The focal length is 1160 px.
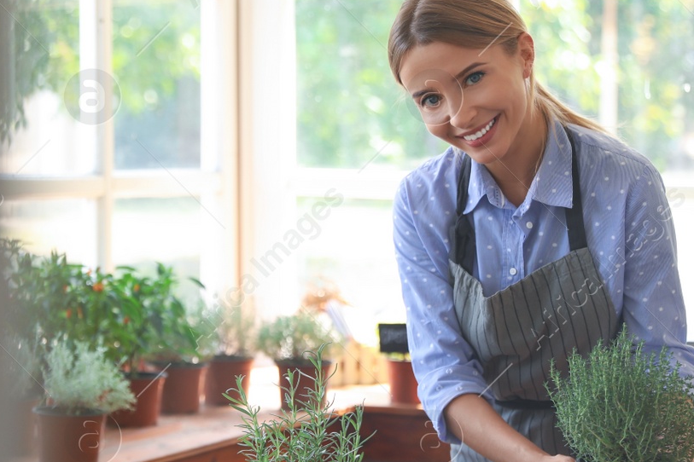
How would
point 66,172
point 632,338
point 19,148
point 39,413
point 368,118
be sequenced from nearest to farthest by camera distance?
1. point 19,148
2. point 632,338
3. point 39,413
4. point 66,172
5. point 368,118

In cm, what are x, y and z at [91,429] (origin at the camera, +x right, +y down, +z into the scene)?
(-49, 38, 221)

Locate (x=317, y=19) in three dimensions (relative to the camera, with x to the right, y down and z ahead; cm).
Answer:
(-9, -61, 336)

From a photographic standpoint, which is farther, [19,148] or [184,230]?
[184,230]

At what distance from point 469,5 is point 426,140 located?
1636 mm

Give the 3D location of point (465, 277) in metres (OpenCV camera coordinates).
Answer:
(0.19, 0.07, 1.86)

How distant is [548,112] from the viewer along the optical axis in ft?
6.20

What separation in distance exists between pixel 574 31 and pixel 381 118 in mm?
573

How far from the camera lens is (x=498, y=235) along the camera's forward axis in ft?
6.18

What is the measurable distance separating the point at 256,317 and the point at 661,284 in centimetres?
171

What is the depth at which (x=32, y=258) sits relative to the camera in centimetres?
32

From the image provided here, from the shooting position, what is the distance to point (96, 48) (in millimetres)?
2778

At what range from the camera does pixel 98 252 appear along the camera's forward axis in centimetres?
283

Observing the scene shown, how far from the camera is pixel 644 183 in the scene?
70.2 inches

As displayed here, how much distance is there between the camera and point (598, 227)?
1780mm

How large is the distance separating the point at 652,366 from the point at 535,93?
609mm

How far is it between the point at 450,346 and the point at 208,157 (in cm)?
162

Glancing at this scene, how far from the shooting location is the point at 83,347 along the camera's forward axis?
2397 mm

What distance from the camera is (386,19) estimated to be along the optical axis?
3299 millimetres

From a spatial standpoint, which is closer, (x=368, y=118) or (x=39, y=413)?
(x=39, y=413)

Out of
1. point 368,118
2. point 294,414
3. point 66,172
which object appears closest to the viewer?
point 294,414

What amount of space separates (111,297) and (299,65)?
1101mm
